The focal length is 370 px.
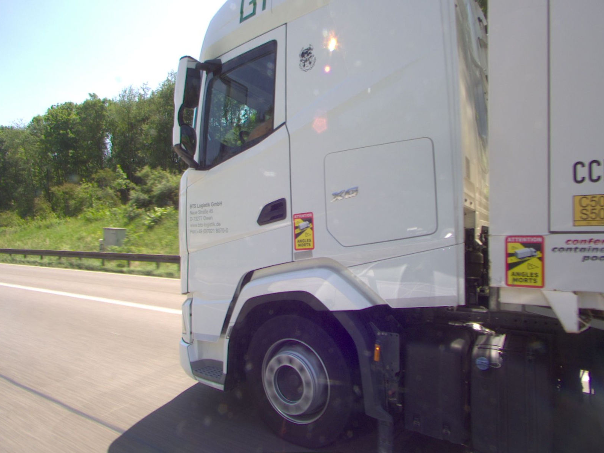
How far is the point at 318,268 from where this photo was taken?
251 cm

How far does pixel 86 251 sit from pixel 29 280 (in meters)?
5.50

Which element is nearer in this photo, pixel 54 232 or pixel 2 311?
pixel 2 311

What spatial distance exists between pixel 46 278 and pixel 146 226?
9.48 metres

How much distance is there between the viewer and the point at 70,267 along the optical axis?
17.3m

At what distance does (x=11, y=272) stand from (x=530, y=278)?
18.2m

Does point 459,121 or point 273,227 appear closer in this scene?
point 459,121

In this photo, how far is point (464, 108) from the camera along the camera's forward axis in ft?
6.75

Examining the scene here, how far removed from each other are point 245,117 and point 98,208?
33.7 meters

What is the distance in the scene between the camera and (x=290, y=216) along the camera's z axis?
268cm

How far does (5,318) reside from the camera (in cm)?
675

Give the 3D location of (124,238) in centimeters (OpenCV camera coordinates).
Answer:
(-994, 62, 2082)

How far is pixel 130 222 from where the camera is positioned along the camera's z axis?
77.9 ft

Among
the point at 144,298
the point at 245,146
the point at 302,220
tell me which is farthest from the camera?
the point at 144,298

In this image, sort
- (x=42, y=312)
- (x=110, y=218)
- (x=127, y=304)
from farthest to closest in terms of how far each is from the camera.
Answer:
(x=110, y=218)
(x=127, y=304)
(x=42, y=312)

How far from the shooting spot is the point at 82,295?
933 cm

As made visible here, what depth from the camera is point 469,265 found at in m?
2.02

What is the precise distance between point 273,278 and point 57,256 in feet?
71.1

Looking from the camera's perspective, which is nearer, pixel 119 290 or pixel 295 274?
pixel 295 274

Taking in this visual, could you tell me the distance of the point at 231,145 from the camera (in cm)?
293

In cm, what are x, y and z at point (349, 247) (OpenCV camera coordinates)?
(31, 13, 241)

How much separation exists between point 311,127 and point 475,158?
1.12 metres

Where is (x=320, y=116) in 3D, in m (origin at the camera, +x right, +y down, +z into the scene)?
(0.13, -0.73, 2.59)
